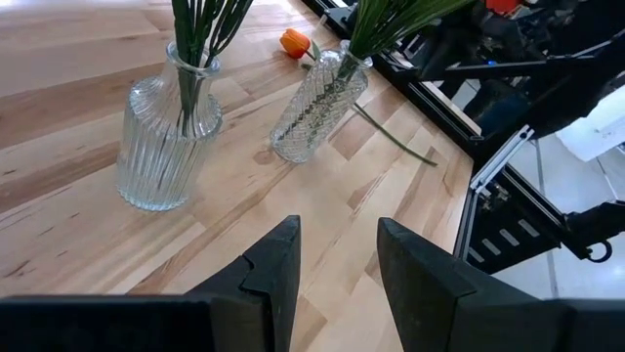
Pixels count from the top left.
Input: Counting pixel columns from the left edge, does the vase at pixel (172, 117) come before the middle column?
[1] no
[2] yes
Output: 2
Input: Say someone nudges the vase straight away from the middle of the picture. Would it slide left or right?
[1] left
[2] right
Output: 1
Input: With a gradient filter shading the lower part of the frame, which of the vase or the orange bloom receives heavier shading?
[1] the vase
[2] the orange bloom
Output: 1
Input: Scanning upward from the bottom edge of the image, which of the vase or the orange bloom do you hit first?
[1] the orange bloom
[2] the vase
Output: 2
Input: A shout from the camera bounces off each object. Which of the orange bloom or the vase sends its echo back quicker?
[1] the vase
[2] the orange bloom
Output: 1
